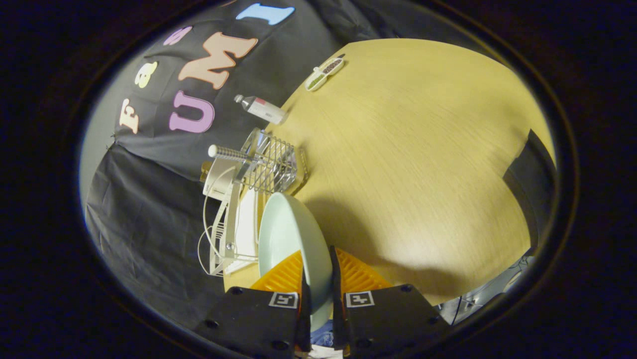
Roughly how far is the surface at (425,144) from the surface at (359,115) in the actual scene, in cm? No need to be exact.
About 12 cm, straight-line.
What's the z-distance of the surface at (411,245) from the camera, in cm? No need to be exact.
11 cm from the camera.
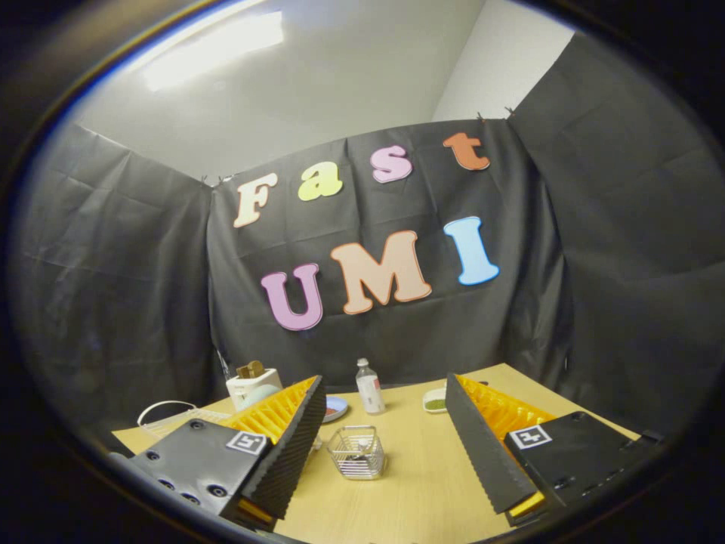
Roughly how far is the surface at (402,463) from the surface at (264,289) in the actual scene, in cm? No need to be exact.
About 96 cm, straight-line.
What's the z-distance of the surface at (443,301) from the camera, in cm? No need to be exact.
87 cm from the camera.
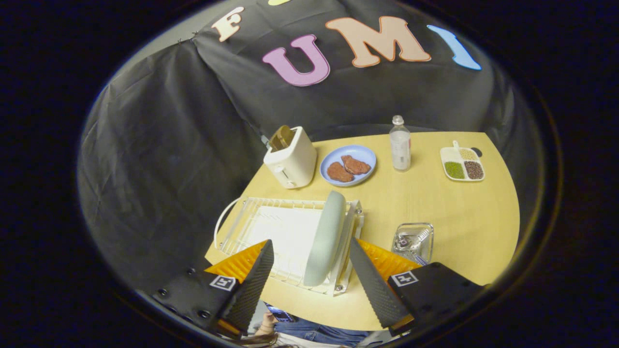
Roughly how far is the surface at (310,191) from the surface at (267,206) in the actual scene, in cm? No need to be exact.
About 17 cm, straight-line.
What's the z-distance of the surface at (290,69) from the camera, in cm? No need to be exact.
54 cm from the camera.
